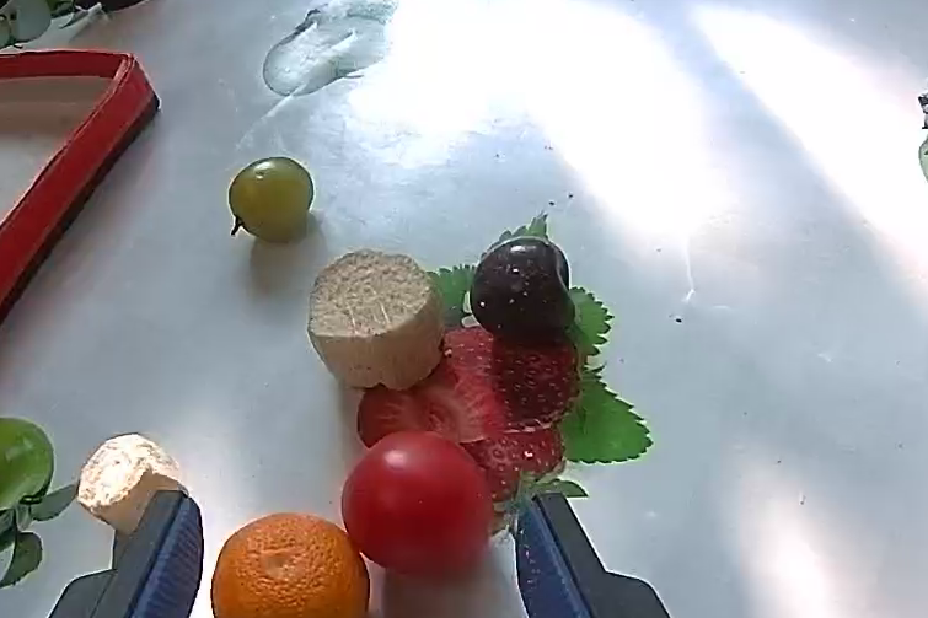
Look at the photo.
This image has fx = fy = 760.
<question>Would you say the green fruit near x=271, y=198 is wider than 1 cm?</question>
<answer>Yes</answer>
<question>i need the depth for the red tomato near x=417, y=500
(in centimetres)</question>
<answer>The distance from the camera to the red tomato near x=417, y=500 is 15.2 cm.</answer>
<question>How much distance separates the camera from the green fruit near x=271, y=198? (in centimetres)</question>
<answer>Seen from the camera, the green fruit near x=271, y=198 lies at a depth of 23.7 cm.</answer>
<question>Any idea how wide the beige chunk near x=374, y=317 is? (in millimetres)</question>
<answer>To grasp the beige chunk near x=374, y=317, the gripper must open about 34 mm.</answer>
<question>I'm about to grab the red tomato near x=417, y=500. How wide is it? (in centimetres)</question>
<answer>The physical width of the red tomato near x=417, y=500 comes out to 3.3 cm.</answer>
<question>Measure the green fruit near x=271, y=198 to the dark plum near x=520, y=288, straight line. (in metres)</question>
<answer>Going straight from the green fruit near x=271, y=198 to the dark plum near x=520, y=288 covers 0.092 m.</answer>
